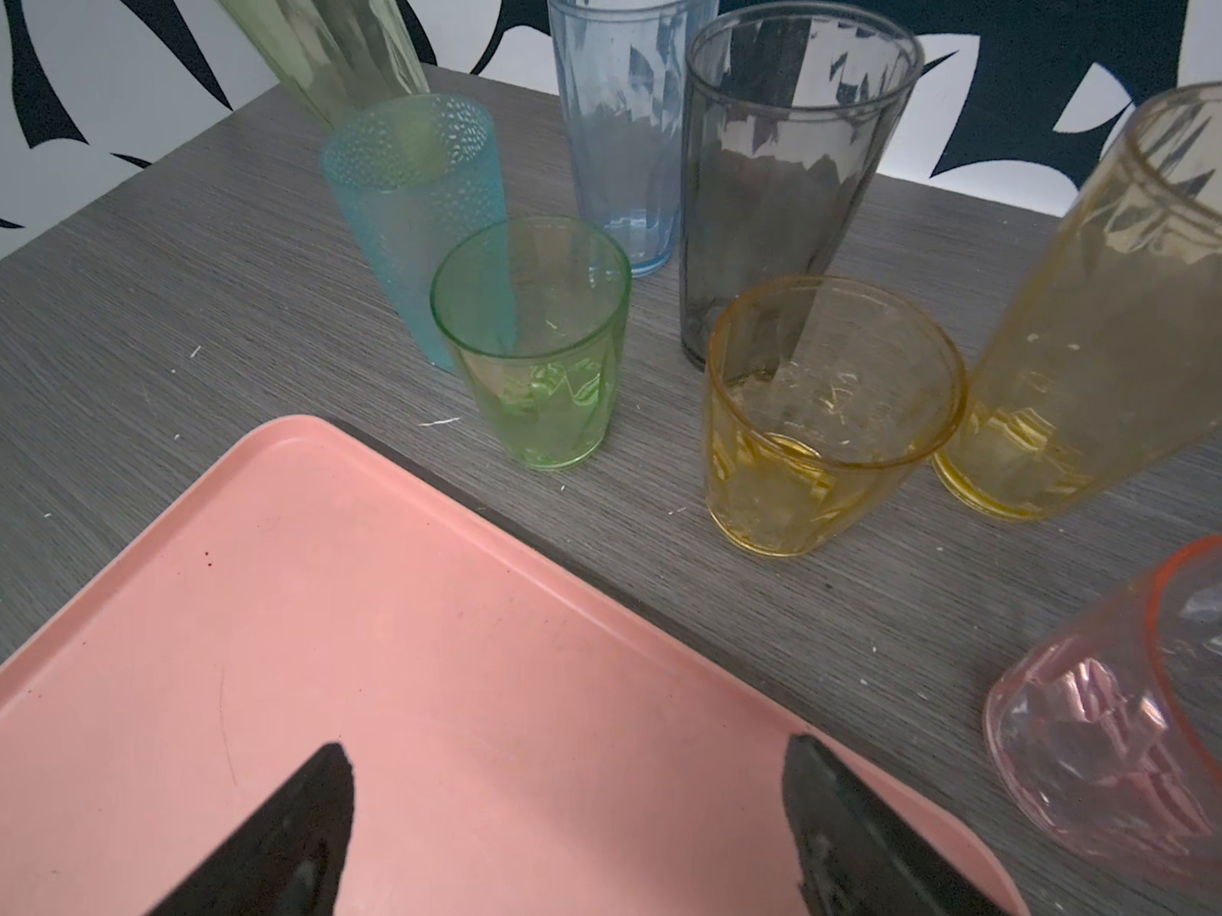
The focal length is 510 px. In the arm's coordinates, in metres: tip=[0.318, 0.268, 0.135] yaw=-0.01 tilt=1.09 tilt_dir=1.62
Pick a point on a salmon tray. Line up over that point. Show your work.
Salmon tray: pixel (342, 638)
Spot straight below the gripper: (600, 807)
Error right in the image: about -0.115 m
Error up in the image: about 0.063 m
Image right, in the arm's axes = (cos(yaw), sin(yaw)) = (cos(-0.01), sin(-0.01)) = (1.000, -0.010)
Image up, in the arm's axes = (-sin(yaw), cos(yaw)) = (0.010, 1.000)
Move = error right * image right + error up * image up = -0.115 * (1.000, -0.010) + 0.063 * (0.010, 1.000) = (-0.114, 0.064) m
New position = tip + move = (0.318, 0.268) + (-0.114, 0.064) = (0.204, 0.332) m
Length of the move = sqrt((-0.114)^2 + 0.064^2) = 0.131 m
Lined up before the move (within 0.02 m)? 0.131 >= 0.02, so no
